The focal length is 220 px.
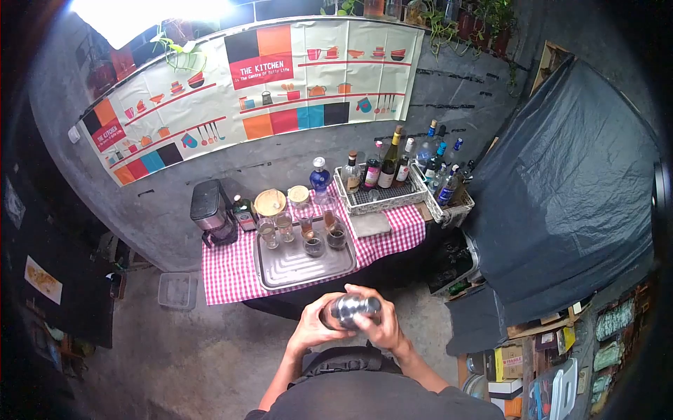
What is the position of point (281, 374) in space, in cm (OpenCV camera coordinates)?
(-11.9, 35.1, 35.3)

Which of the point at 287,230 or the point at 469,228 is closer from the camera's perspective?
the point at 287,230

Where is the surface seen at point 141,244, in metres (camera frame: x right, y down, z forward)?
(-1.296, 0.223, 0.965)

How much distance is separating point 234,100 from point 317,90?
308 millimetres

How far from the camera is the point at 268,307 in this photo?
85.4 centimetres

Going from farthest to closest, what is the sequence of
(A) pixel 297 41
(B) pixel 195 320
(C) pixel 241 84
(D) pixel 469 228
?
(B) pixel 195 320, (D) pixel 469 228, (C) pixel 241 84, (A) pixel 297 41

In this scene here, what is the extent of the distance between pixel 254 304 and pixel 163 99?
91.3 centimetres

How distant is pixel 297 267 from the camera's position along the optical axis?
89.7 centimetres

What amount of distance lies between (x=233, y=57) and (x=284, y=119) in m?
0.330

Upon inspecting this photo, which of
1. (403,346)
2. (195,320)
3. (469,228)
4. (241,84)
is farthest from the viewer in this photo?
(195,320)

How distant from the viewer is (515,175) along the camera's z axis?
753mm

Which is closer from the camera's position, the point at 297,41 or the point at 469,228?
the point at 297,41

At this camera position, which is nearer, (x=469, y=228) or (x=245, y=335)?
(x=469, y=228)

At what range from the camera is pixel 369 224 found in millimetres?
964

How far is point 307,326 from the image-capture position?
1.306 feet

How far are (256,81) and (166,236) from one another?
40.67 inches

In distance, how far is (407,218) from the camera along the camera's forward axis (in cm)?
98.8

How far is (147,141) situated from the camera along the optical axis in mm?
596

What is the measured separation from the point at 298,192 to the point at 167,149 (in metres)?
0.656

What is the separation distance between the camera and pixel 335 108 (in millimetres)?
798

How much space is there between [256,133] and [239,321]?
4.291 feet

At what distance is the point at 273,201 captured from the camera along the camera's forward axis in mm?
1009

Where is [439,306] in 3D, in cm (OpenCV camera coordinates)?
(78.7, 74.2, 141.4)
